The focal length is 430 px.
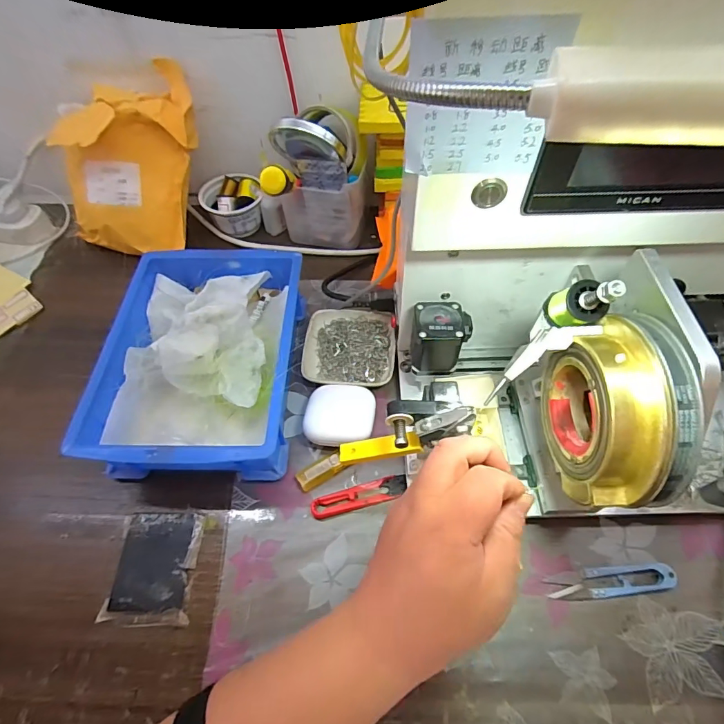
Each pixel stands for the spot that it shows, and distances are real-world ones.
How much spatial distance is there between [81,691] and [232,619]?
11.8 centimetres

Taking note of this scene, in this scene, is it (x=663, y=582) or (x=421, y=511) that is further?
(x=663, y=582)

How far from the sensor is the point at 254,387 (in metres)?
0.427

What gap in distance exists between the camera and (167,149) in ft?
1.709

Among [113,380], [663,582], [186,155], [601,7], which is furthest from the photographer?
[186,155]

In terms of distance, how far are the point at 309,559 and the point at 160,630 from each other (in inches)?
5.04

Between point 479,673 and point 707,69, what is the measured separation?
14.89 inches

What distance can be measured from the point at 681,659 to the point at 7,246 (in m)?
0.871

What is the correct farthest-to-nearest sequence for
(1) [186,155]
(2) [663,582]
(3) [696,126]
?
(1) [186,155]
(2) [663,582]
(3) [696,126]

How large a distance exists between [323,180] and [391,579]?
42.7 cm

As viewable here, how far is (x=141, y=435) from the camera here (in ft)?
1.380

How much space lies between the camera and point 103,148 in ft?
1.708

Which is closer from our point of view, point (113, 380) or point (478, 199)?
point (478, 199)

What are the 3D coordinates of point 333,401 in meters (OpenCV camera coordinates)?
(-0.029, 0.039, 0.432)

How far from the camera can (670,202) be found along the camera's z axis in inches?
10.44

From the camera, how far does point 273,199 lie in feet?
1.838

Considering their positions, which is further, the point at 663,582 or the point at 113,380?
the point at 113,380

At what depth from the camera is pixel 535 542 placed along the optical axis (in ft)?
1.247

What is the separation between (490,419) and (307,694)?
27.0 centimetres

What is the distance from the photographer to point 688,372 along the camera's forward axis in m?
0.232

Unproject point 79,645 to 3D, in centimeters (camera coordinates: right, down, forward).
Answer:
(-22.5, 22.6, 34.7)

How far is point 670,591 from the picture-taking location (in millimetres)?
355

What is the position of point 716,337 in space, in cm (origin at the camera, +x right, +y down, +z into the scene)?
(28.0, -1.9, 34.3)
